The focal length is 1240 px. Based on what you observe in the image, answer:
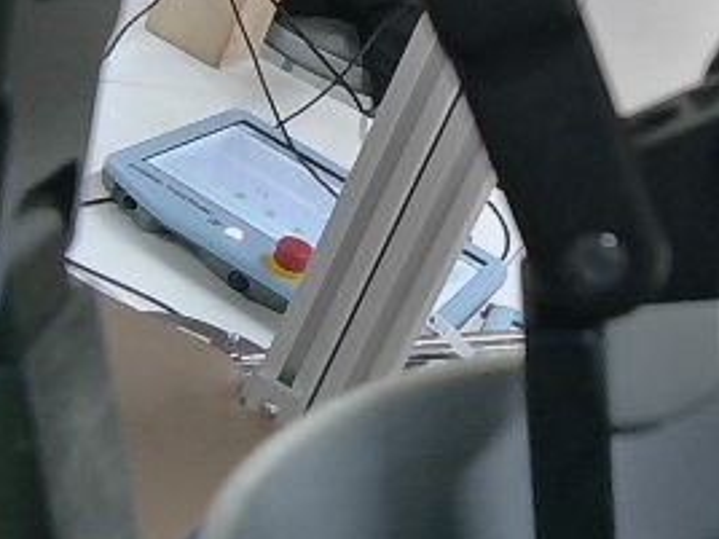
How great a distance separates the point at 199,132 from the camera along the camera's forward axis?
108.7cm

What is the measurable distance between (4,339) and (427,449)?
0.059 metres

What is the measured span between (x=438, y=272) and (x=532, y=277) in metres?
0.479

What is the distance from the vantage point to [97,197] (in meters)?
0.986

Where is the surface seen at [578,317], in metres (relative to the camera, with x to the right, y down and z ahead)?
(0.019, 0.004, 0.109)

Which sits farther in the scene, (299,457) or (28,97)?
(299,457)

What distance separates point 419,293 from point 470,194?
0.057 meters

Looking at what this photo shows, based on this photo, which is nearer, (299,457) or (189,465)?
(299,457)

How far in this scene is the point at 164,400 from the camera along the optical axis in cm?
63.4

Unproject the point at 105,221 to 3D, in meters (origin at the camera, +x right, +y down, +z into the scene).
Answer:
(-0.189, -0.038, 0.966)

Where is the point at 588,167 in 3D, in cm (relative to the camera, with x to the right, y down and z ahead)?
(1.9, -0.8, 9.9)

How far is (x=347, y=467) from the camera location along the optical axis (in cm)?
14.5

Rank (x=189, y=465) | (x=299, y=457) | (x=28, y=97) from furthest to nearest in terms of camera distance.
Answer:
1. (x=189, y=465)
2. (x=299, y=457)
3. (x=28, y=97)

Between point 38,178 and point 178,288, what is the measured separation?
81.7 centimetres

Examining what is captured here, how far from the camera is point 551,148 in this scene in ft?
0.325

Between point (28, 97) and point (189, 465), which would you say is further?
point (189, 465)

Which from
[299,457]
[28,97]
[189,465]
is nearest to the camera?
[28,97]

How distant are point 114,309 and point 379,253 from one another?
0.165 m

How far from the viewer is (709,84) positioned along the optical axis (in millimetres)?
105

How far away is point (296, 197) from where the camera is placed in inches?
41.49

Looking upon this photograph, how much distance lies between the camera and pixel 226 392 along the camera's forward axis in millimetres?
655

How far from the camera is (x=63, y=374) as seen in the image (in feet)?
0.386

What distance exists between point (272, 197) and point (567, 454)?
937 mm
